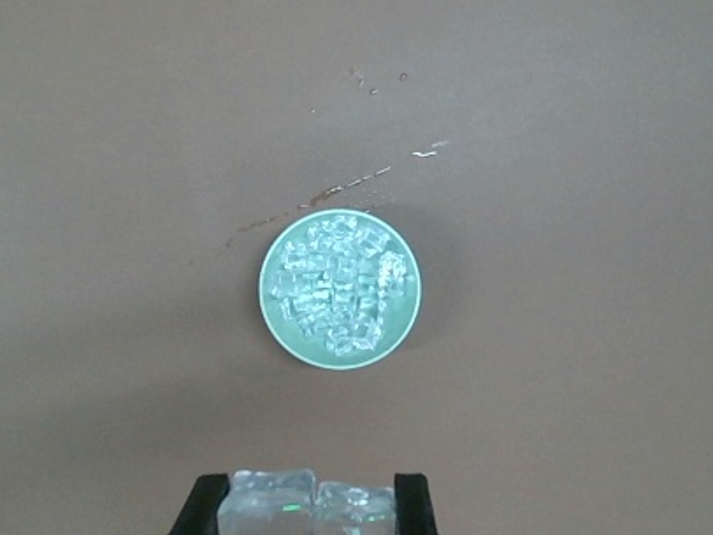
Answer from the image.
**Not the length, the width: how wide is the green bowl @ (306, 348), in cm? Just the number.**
13.5

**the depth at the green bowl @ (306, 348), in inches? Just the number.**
23.1

